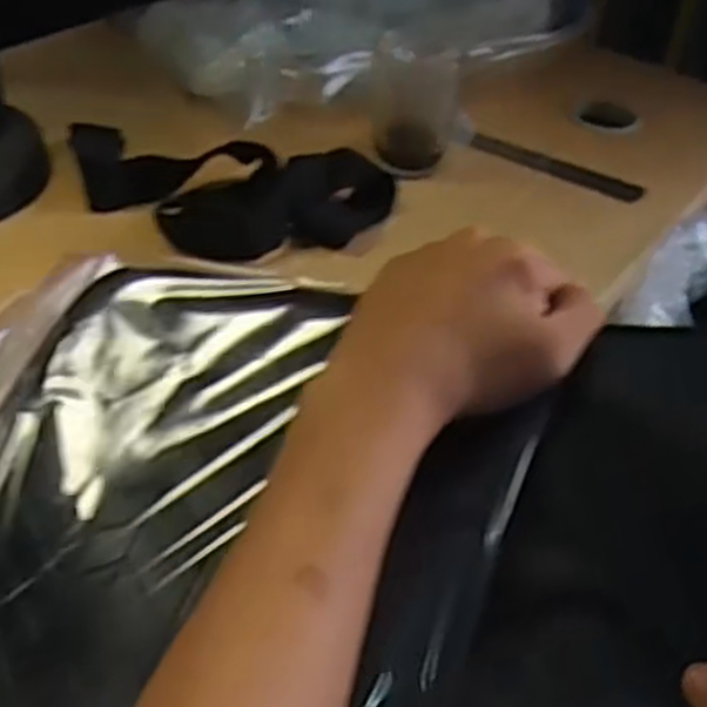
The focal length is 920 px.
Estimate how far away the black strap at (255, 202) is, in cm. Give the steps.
Endpoints: (82, 181), (391, 212)
Real span ≈ 21.0 cm
Span in pixels = √((391 - 82)² + (212 - 181)²) = 311 px
Distance = focal length · real span / span in pixels = 920 · 21.0 / 311 = 62.1 cm
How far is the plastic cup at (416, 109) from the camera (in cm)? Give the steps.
Endpoints: (402, 46), (402, 176)
Real span ≈ 9.9 cm
Span in pixels = 176 - 46 = 130 px
Distance = focal length · real span / span in pixels = 920 · 9.9 / 130 = 70.1 cm
